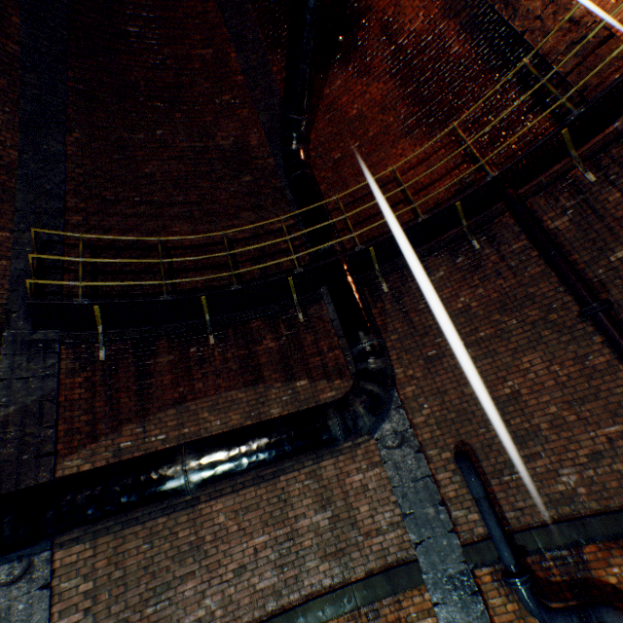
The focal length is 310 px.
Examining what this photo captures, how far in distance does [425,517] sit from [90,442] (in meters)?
5.34

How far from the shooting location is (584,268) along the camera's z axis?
16.2 ft

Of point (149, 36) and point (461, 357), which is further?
point (149, 36)

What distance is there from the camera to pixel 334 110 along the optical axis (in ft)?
23.7

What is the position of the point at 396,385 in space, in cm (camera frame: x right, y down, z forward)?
(159, 139, 580)

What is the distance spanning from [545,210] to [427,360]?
129 inches

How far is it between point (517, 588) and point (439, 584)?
1.00 m

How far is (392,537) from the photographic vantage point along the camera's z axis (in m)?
4.96

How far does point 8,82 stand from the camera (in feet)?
18.6

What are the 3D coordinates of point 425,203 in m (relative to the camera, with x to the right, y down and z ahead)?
(2.41, -2.27, 6.57)

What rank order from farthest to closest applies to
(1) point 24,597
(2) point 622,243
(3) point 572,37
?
1. (3) point 572,37
2. (2) point 622,243
3. (1) point 24,597

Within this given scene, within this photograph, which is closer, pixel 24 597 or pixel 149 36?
pixel 24 597

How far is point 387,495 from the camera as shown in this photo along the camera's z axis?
519cm

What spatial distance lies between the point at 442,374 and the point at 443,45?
21.3 ft

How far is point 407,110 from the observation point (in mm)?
6746

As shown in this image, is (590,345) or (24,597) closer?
(24,597)

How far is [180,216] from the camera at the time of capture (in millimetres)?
7051

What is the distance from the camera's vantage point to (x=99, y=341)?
550 centimetres

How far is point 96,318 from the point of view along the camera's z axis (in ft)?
16.8

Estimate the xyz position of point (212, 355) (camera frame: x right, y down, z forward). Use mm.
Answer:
(-1943, 871, 6125)

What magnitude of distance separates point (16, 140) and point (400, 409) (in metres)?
8.55

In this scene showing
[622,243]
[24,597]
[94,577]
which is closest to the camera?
[24,597]

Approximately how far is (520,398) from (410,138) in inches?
221
